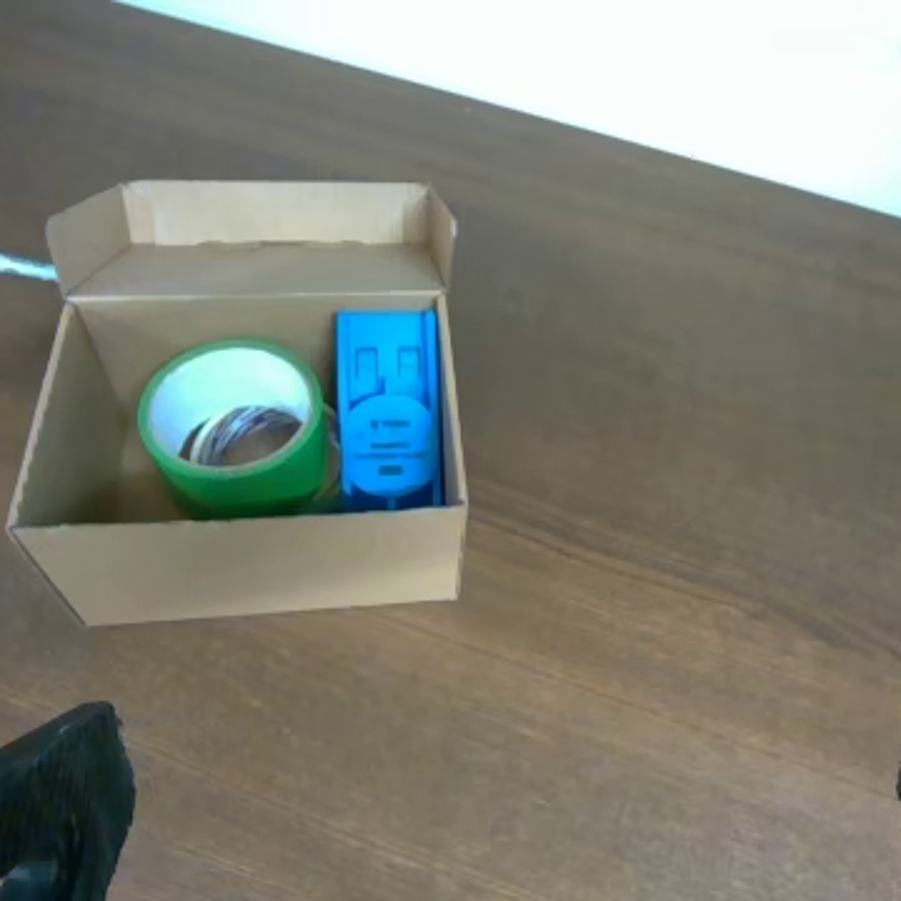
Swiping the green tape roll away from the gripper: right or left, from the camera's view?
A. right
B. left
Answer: B
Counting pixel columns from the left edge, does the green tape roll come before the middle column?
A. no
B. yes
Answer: B
